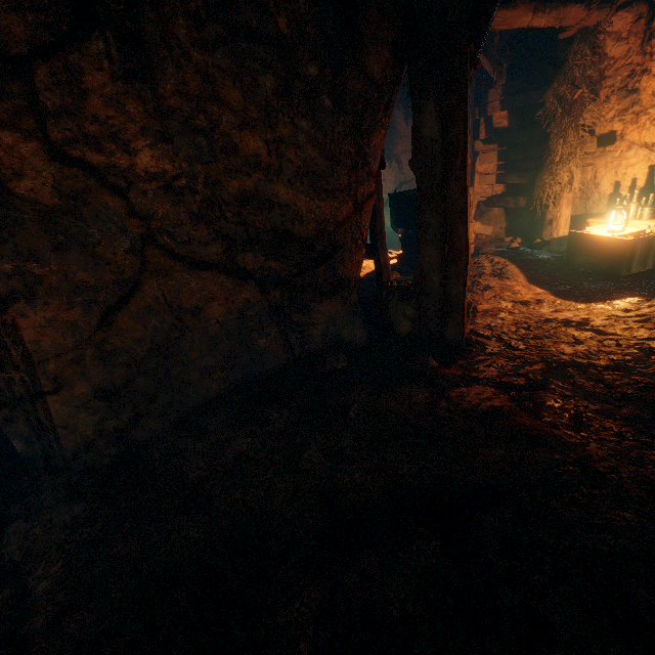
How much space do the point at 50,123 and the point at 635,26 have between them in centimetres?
799

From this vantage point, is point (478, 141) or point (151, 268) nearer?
point (151, 268)

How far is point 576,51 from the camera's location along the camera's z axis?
5.50 meters

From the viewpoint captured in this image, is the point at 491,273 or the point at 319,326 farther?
the point at 491,273

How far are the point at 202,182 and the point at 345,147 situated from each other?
146cm

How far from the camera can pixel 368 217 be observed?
395 cm

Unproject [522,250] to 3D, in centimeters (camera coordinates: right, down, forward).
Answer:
(420, -166, 705)

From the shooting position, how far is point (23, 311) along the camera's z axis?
8.71 ft

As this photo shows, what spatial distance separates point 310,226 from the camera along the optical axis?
342 cm

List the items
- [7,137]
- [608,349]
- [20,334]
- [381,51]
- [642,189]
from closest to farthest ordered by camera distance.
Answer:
1. [7,137]
2. [20,334]
3. [381,51]
4. [608,349]
5. [642,189]

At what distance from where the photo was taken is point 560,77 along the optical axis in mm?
5730

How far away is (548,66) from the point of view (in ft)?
19.3

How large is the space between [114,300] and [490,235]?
8.61 m

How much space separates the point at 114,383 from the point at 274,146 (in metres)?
2.62

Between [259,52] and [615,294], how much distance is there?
5.34 m

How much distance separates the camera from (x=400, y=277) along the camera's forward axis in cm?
654

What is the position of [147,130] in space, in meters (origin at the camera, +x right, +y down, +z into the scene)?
(-1.44, -1.58, 2.63)

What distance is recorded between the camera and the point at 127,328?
10.2 ft

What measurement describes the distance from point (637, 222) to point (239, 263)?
21.5 feet

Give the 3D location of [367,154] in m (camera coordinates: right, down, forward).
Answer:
(0.44, -1.87, 3.53)

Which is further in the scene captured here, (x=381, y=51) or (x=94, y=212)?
(x=381, y=51)

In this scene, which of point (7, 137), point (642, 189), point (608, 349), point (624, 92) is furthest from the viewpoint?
point (642, 189)

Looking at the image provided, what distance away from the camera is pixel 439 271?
3.68 meters
